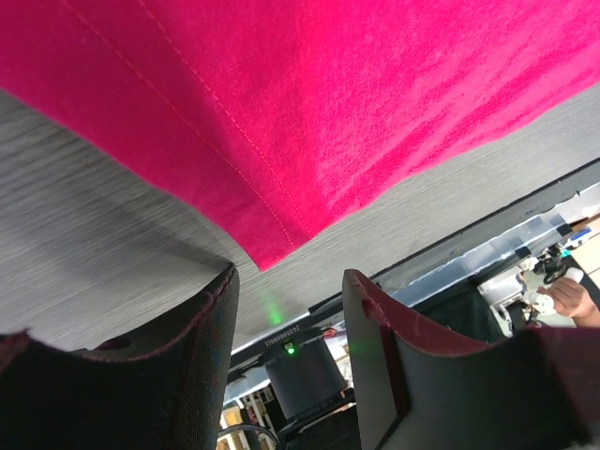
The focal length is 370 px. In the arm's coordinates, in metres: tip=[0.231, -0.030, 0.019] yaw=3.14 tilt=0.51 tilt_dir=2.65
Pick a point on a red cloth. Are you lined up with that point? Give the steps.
Red cloth: pixel (276, 114)
Where the gripper would land: (280, 248)
Offset right in the picture ~ 0.000 m
Offset up in the picture ~ 0.082 m
Picture right, in the arm's axes = (cos(yaw), sin(yaw)) = (cos(3.14), sin(3.14)) = (-1.000, 0.002)
Picture up, in the arm's axes = (-sin(yaw), cos(yaw)) = (-0.002, -1.000)
Move = offset right * picture right + offset up * picture up = 0.000 * (-1.000, 0.002) + 0.082 * (-0.002, -1.000) = (0.000, -0.082) m
New position = tip + move = (0.231, -0.030) + (0.000, -0.082) = (0.231, -0.112) m
Distance to move = sqrt(0.000**2 + (-0.082)**2) = 0.082 m
Lined up (within 0.02 m)? 0.082 >= 0.02, so no
